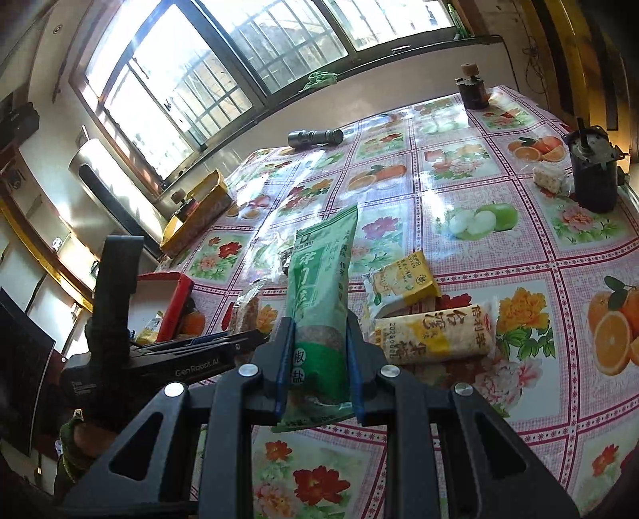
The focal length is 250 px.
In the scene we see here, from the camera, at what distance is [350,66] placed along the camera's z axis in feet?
3.05

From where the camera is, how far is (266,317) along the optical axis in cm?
25.1

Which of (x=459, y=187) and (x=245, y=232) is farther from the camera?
(x=245, y=232)

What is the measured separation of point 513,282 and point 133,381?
253 mm

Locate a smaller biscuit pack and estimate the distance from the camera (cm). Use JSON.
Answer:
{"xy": [403, 282], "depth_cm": 17.8}

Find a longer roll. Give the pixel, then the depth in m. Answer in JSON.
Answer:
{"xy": [435, 331], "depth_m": 0.138}

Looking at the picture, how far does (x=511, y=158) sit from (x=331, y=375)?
310mm

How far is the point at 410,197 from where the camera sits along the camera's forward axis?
0.26 meters

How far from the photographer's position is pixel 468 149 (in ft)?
0.86

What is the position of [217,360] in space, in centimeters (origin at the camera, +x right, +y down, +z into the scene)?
(-6.4, 6.3, 14.1)

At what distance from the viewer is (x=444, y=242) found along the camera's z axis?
0.20 m

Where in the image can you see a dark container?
(591, 172)

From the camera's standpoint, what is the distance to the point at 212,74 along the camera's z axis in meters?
1.16

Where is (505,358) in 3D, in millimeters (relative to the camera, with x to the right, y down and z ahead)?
(118, 60, 112)

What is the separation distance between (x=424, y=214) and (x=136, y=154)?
234.5 cm

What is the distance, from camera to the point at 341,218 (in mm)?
146

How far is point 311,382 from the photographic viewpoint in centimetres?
9.7

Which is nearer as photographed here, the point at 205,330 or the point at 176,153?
the point at 205,330

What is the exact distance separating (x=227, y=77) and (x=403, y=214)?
5.350 ft

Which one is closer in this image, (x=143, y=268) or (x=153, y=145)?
(x=153, y=145)

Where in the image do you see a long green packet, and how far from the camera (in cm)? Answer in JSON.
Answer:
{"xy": [321, 296], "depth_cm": 11.8}
